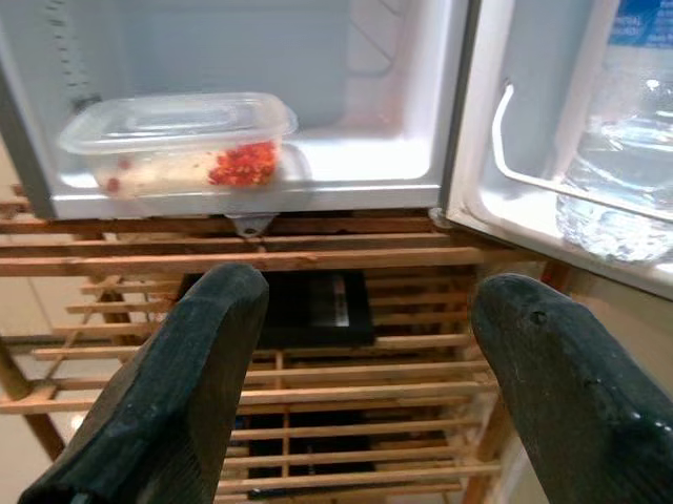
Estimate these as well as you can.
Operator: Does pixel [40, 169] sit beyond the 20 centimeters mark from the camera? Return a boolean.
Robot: true
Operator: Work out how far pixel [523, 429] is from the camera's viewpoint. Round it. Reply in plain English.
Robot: 8 centimeters or so.
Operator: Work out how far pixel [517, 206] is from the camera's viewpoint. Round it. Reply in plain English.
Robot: 35 centimeters.
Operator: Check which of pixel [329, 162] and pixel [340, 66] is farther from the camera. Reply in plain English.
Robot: Pixel [340, 66] lies farther out.
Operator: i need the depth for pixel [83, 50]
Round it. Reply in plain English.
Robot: Its depth is about 45 centimeters.
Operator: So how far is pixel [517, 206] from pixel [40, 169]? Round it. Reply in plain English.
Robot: Around 44 centimeters, point to point.
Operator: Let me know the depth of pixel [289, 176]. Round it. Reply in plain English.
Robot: 42 centimeters or so.
